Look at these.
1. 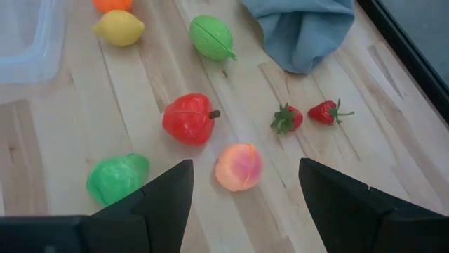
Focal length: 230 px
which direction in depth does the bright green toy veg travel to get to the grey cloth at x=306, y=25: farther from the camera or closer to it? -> Farther.
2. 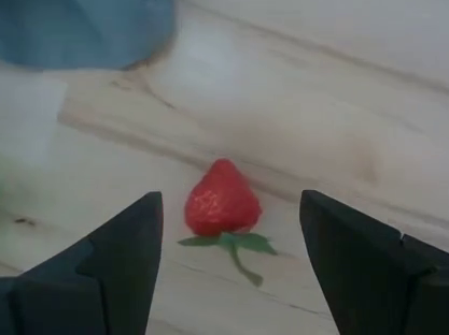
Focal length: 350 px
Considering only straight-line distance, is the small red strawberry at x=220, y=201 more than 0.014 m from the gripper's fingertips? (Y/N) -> Y.
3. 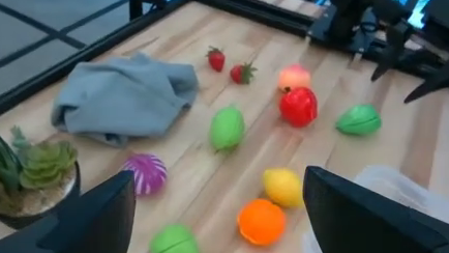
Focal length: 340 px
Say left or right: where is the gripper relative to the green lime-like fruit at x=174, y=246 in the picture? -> Right.
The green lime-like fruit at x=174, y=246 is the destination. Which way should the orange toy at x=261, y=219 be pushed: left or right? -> Left.
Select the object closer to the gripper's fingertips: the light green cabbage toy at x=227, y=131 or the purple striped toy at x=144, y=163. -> The purple striped toy.
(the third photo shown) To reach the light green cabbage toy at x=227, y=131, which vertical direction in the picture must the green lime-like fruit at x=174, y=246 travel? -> Up.
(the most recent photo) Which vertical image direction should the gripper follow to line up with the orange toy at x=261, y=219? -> Down.
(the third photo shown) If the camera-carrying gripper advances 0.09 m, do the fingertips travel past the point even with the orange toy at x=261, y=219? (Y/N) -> N.
